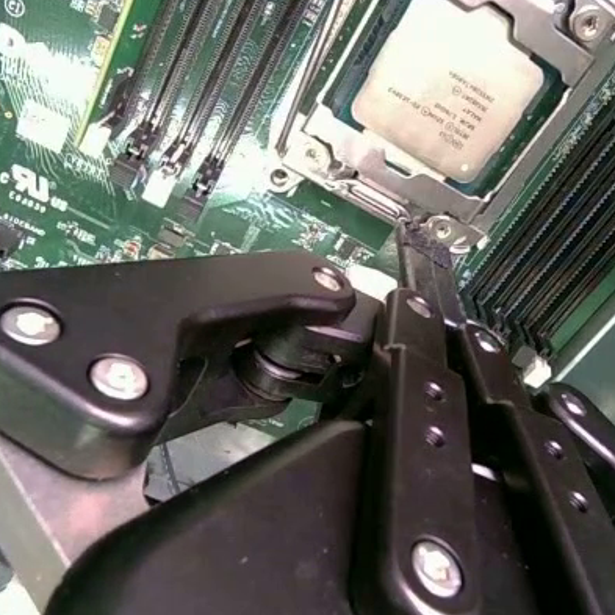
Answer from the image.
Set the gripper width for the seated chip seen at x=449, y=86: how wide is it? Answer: Somewhere near 0.043 meters.
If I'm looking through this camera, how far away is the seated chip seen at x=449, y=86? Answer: The depth is 0.169 meters.
